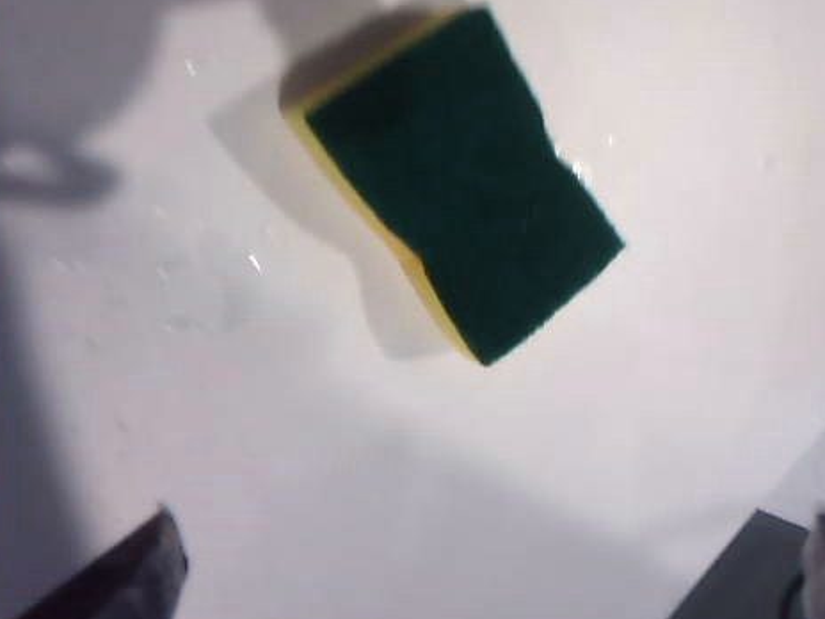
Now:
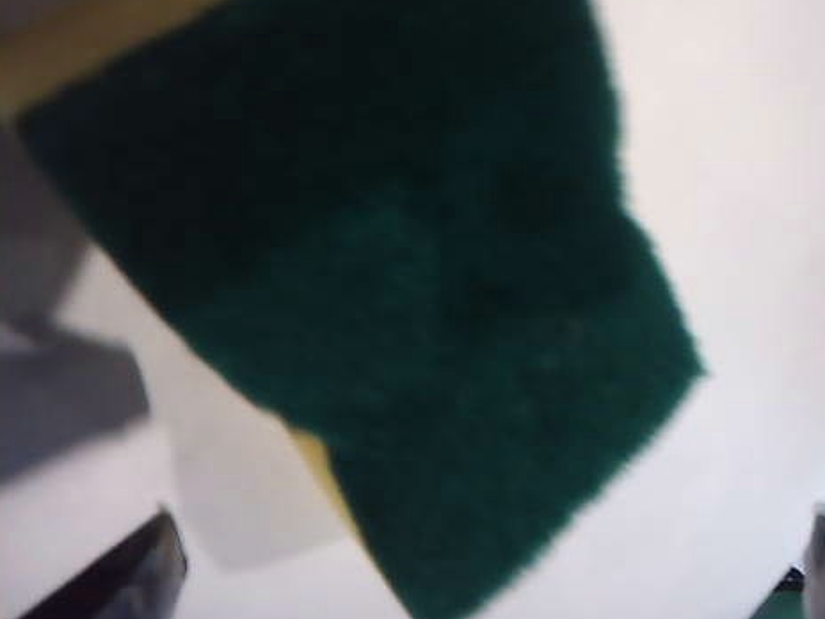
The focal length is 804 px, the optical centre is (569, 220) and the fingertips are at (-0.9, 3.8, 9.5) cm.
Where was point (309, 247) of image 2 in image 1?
[404, 159]
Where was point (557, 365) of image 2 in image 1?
[529, 228]
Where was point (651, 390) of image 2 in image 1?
[586, 247]
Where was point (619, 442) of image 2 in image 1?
[571, 272]
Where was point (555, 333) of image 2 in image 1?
[525, 212]
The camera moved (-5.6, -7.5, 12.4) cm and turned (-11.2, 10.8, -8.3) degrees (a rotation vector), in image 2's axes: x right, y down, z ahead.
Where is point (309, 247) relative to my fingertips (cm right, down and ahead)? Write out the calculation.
Same point in image 1: (404, 159)
Lens distortion: small
With the camera's turn undone = (404, 159) rotated by (11.2, -10.8, 8.3) degrees = (252, -50)
Disparity in y = -50 - 247 = -297 px
Pixels from centre = -50 - 220 = -270 px
Depth = (focal length * move down - pixels from centre * move ahead) / disparity = (804 * (-7.5) - (-270) * 12.4) / (-297) = (-6030 - (-3348)) / (-297) = -2682 / (-297) = 9.0 cm
Right of the camera = (x - centre x) * depth / focal length = (309 - 569) * 9.0 / 804 = -2.9 cm
Down from the camera = (y - centre y) * depth / focal length = (247 - 220) * 9.0 / 804 = 0.3 cm
Offset = (right, down, depth) - fingertips = (-2.9, 0.3, 9.0) - (-0.9, 3.8, 9.5) = (-2.0, -3.5, -0.5) cm
If I closed now, would that point be between the fingertips? no
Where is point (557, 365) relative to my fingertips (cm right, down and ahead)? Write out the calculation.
Same point in image 1: (529, 228)
Lens distortion: small
With the camera's turn undone = (529, 228) rotated by (11.2, -10.8, 8.3) degrees = (383, 50)
Disparity in y = 50 - 365 = -315 px
Pixels from centre = 50 - 220 = -170 px
Depth = (focal length * move down - pixels from centre * move ahead) / disparity = (804 * (-7.5) - (-170) * 12.4) / (-315) = (-6030 - (-2108)) / (-315) = -3922 / (-315) = 12.5 cm
Right of the camera = (x - centre x) * depth / focal length = (557 - 569) * 12.5 / 804 = -0.2 cm
Down from the camera = (y - centre y) * depth / focal length = (365 - 220) * 12.5 / 804 = 2.3 cm
Offset = (right, down, depth) - fingertips = (-0.2, 2.3, 12.5) - (-0.9, 3.8, 9.5) = (0.7, -1.5, 3.0) cm
If I closed now, would that point be between the fingertips? no
